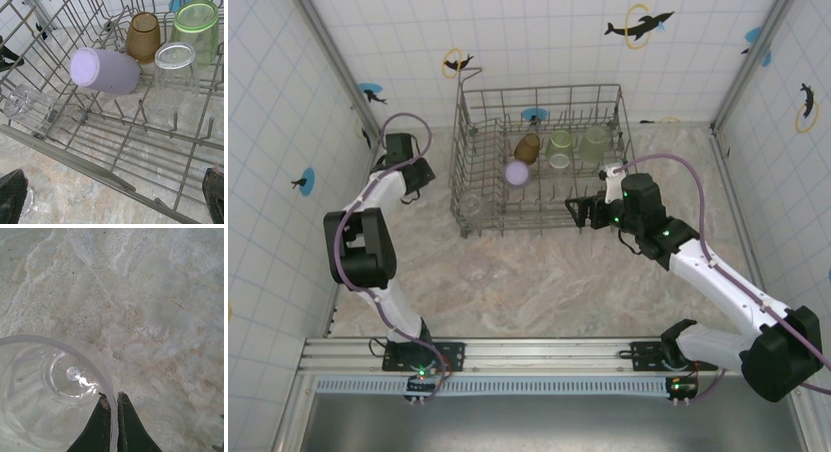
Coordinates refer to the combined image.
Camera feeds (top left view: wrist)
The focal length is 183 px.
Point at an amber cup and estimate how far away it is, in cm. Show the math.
Pixel: (144, 38)
Endpoints: (142, 64), (144, 12)
Apparent size = sqrt((144 - 142)**2 + (64 - 12)**2) = 52 px
True size ~ 9.7 cm
Depth = focal length * true size / apparent size = 183 * 9.7 / 52 = 34.1 cm
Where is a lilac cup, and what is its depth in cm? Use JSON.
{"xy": [106, 70], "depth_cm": 28.4}
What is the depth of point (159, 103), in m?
0.38
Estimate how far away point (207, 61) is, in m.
0.32
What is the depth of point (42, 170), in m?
0.39
